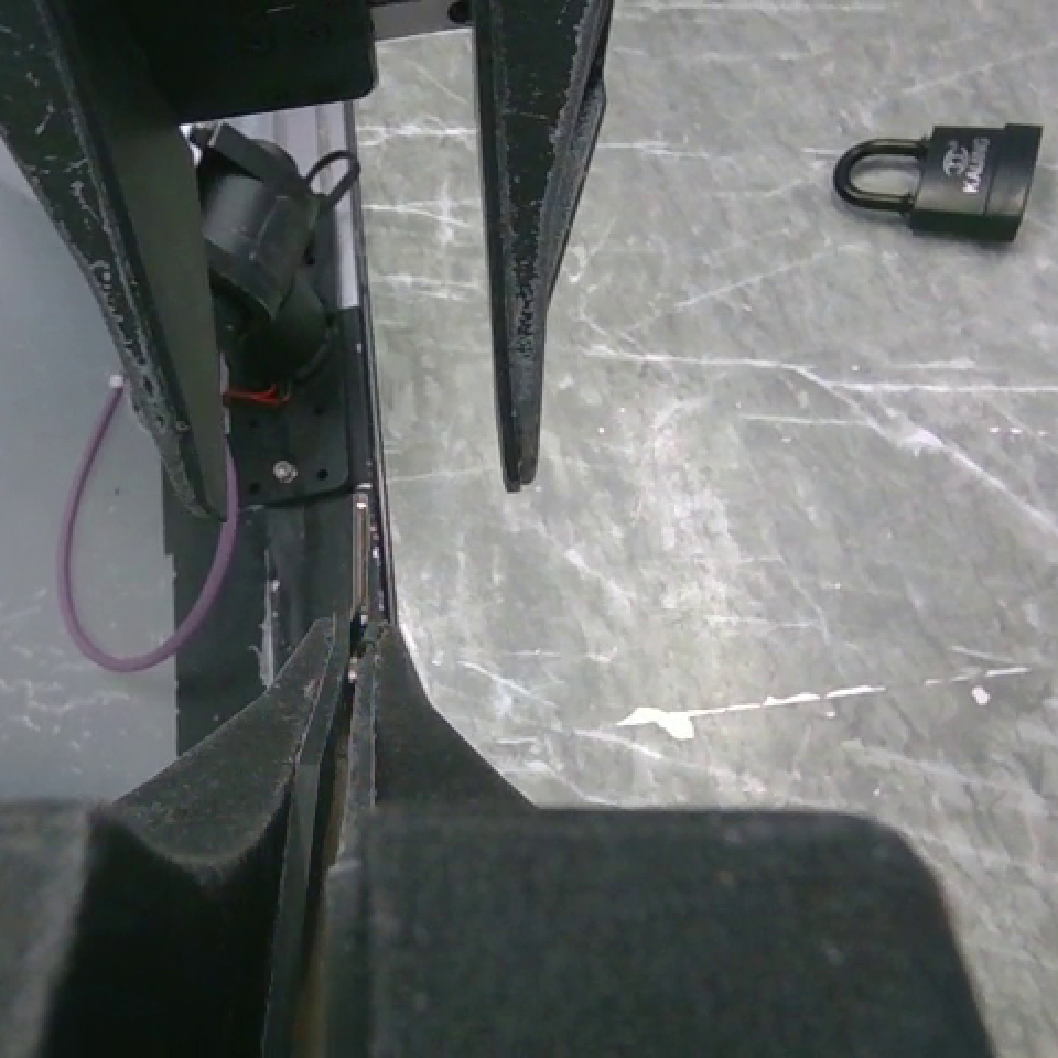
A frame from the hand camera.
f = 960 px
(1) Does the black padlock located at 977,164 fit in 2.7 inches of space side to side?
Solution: yes
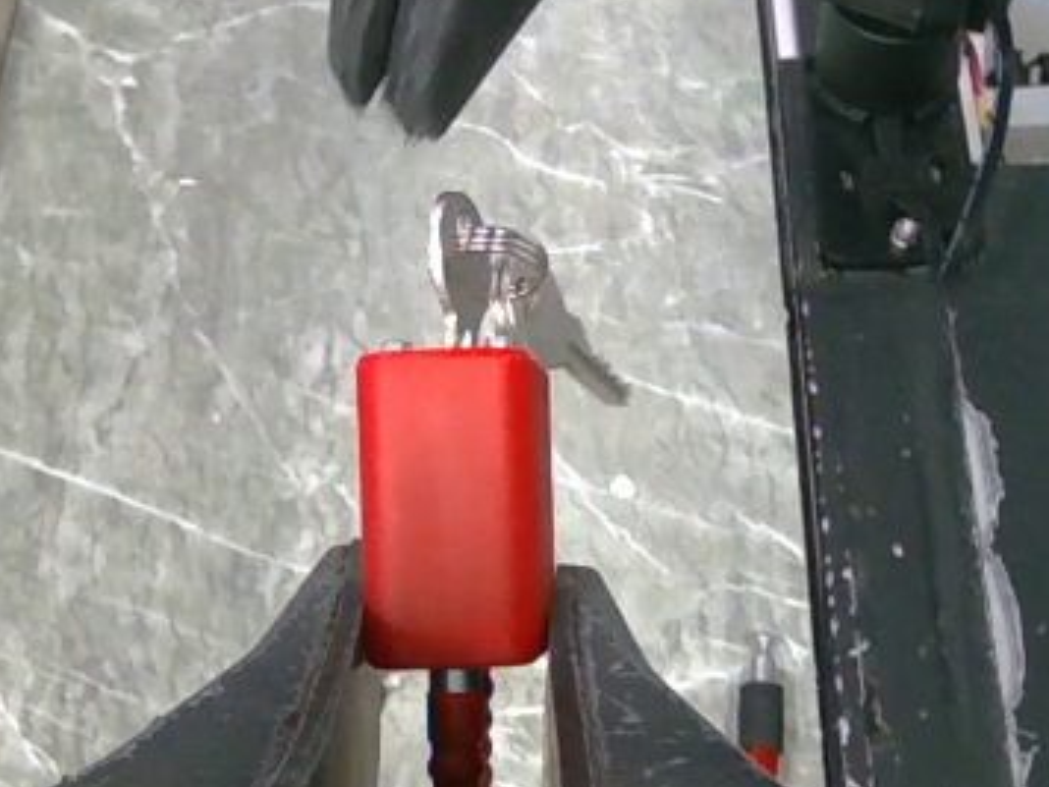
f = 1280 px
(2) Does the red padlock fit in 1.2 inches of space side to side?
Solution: yes
